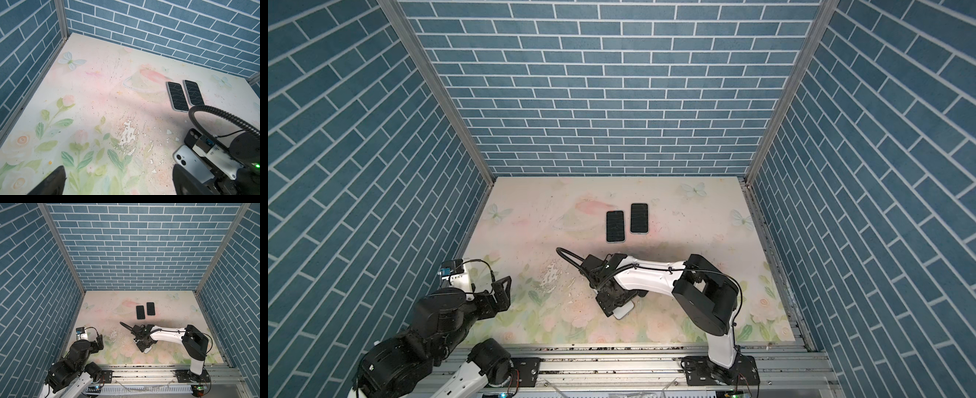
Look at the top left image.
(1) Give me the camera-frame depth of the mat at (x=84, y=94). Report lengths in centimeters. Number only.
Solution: 39.5
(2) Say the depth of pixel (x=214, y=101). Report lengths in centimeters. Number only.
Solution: 58.9
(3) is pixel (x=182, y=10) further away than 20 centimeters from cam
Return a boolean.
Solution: true
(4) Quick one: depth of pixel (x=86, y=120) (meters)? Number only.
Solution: 0.341
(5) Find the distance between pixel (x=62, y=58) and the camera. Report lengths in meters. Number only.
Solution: 0.470
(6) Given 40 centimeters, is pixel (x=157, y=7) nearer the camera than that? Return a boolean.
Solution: false
